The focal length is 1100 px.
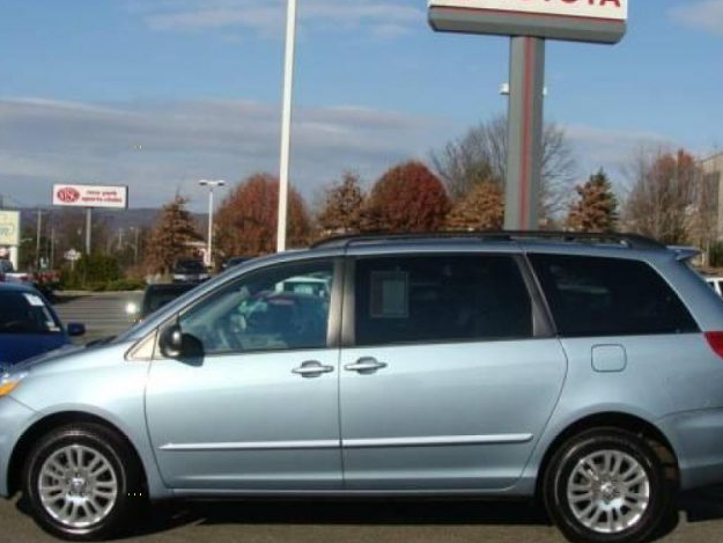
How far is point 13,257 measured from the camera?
65025 millimetres

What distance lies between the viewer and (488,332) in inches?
254

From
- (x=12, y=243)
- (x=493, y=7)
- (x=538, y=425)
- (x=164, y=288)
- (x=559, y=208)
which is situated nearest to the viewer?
(x=538, y=425)

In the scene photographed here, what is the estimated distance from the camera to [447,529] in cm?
675

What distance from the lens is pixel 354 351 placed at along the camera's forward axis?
6.34 meters

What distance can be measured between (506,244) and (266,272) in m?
1.48

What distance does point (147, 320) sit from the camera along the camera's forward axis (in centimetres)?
663

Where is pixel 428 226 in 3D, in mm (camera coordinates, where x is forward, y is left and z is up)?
(53644, -3283, 2209)

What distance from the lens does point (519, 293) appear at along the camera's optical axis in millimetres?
6550

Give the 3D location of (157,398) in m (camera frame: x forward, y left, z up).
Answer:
(6.31, 1.17, -0.73)

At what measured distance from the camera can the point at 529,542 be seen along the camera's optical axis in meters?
6.48

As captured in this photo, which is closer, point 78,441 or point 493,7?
point 78,441

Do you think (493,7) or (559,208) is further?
(559,208)

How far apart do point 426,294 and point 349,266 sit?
485 millimetres

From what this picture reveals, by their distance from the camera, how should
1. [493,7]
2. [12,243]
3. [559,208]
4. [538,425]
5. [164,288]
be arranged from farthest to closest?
1. [12,243]
2. [559,208]
3. [493,7]
4. [164,288]
5. [538,425]

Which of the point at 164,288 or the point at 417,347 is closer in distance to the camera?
the point at 417,347

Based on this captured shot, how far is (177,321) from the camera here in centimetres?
652

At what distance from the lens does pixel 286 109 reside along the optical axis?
777 inches

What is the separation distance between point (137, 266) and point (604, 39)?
2227 inches

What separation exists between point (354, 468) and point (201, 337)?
46.6 inches

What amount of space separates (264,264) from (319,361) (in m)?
0.76

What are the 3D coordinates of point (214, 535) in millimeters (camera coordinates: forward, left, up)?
(6568, 878, -1577)

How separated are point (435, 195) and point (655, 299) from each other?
4740cm
